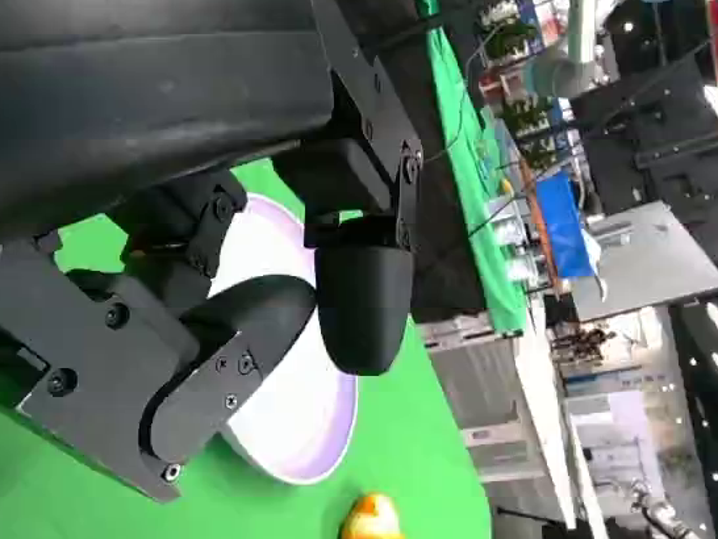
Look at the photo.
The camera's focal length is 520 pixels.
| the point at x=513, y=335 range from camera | 119 cm. |
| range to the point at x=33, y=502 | 20 cm. |
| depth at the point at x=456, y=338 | 120 cm. |
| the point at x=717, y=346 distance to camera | 473 cm. |
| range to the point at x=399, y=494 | 51 cm. |
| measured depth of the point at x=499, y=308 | 114 cm. |
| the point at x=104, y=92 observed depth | 6 cm. |
